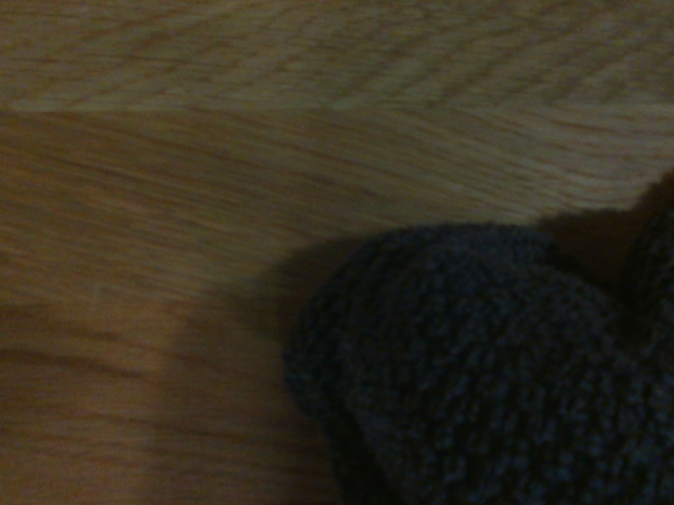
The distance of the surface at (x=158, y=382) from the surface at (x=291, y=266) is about four centimetres.
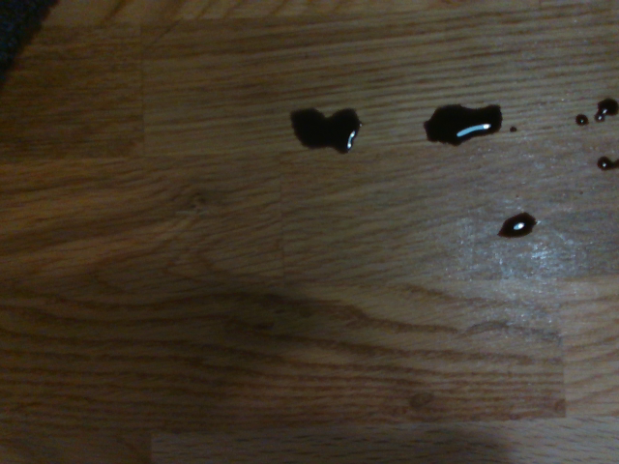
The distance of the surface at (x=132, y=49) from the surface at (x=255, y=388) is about thirteen centimetres.
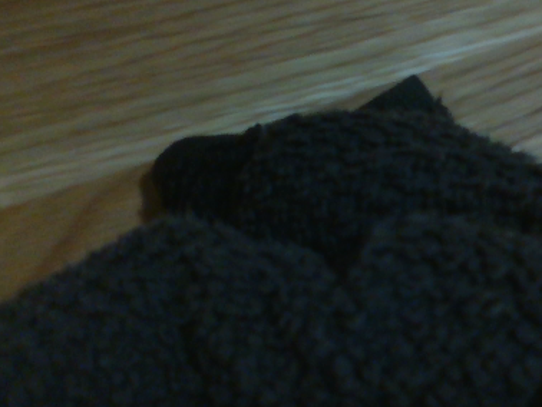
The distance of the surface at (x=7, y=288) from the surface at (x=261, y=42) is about seven centimetres.
